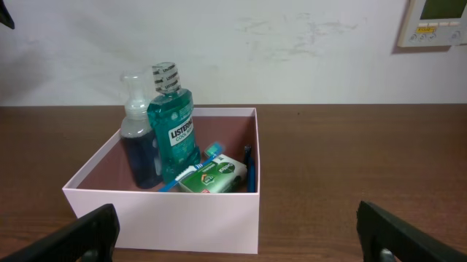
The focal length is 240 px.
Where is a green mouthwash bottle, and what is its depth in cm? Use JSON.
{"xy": [171, 106], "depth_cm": 30.1}
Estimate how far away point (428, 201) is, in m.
0.317
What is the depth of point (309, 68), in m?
0.572
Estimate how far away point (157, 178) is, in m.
0.354
